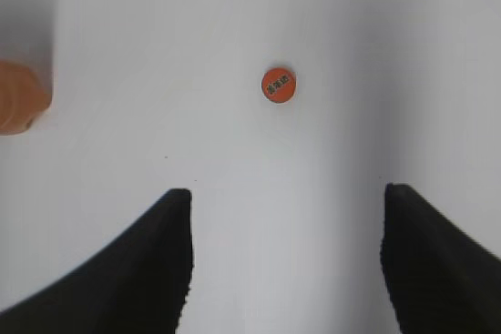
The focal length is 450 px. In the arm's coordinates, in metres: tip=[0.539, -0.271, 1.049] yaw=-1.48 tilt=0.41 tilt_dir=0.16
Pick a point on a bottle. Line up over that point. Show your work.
Bottle: pixel (25, 99)
Where the gripper would land: (293, 152)
Gap right in the image: about -0.214 m
Gap up in the image: about 0.047 m
Image right, in the arm's axes = (cos(yaw), sin(yaw)) = (cos(-1.48), sin(-1.48)) = (0.091, -0.996)
Image up, in the arm's axes = (-sin(yaw), cos(yaw)) = (0.996, 0.091)
Move = gap right * image right + gap up * image up = -0.214 * (0.091, -0.996) + 0.047 * (0.996, 0.091) = (0.027, 0.217) m
Target = tip + move = (0.539, -0.271) + (0.027, 0.217) = (0.566, -0.054) m
Distance to move = sqrt(0.027^2 + 0.217^2) = 0.219 m
Lined up before the move (within 0.02 m)? 0.219 >= 0.02, so no
